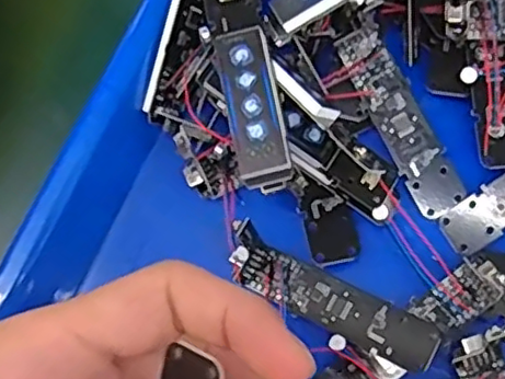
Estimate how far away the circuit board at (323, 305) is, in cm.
24.2
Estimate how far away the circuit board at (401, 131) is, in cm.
26.0
